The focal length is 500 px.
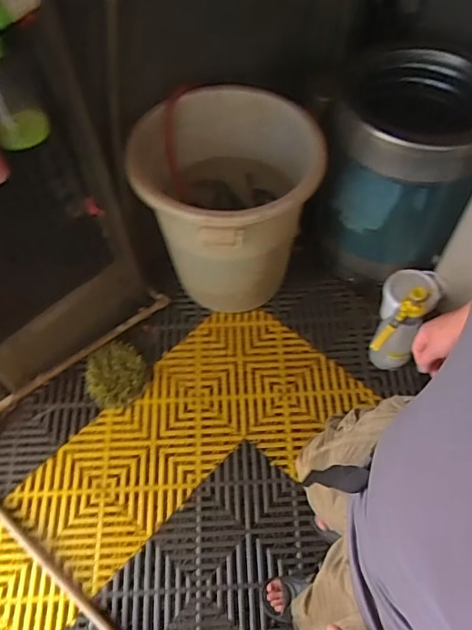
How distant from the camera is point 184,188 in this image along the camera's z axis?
69.29 inches

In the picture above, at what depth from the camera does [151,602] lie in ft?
4.17

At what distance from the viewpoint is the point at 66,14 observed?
1.28 meters

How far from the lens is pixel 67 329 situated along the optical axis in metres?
1.60

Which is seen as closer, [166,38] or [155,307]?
[166,38]

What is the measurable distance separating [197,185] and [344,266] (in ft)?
1.92

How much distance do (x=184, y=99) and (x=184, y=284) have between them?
0.58m

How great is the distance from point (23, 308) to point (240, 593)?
978 millimetres

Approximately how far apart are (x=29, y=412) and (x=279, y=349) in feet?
2.75

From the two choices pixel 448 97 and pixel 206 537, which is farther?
pixel 448 97

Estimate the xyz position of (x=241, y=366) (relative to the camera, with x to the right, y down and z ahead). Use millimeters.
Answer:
(20, 176, 1675)

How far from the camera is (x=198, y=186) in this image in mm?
1764

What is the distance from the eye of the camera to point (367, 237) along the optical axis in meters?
1.63

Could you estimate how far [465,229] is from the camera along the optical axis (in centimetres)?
140.1

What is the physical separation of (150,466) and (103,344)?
1.488ft

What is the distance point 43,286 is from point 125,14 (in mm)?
758

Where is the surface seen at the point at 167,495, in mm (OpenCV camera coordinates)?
(-202, 531, 1432)

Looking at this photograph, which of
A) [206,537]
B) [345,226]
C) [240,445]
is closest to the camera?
[206,537]

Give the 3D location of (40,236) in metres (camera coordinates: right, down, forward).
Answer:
(-0.496, -0.195, 1.302)

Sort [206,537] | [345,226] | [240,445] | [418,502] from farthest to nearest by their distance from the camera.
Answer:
[345,226] > [240,445] > [206,537] > [418,502]

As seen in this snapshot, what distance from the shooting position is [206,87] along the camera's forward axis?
1.61 metres

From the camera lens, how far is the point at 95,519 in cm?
139.6

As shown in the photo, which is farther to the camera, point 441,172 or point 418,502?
point 441,172
